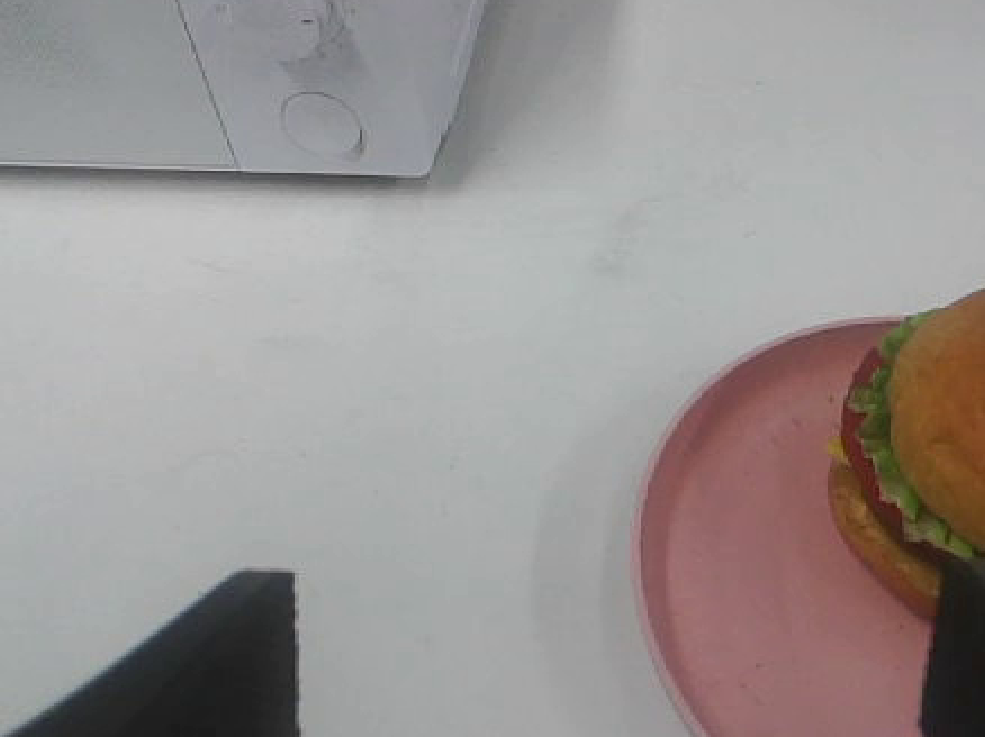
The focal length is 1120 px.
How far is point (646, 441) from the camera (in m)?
0.441
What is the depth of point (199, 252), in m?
0.520
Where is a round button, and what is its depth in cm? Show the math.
Location: (320, 120)
Endpoints: (283, 114), (363, 134)
Apparent size = sqrt((363 - 283)^2 + (134 - 114)^2) = 82 px
True size ≈ 3.6 cm
Depth = focal length * true size / apparent size = 1120 * 3.6 / 82 = 49.2 cm
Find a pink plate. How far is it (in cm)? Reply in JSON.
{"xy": [788, 659], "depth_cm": 37.8}
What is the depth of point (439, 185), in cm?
54.5
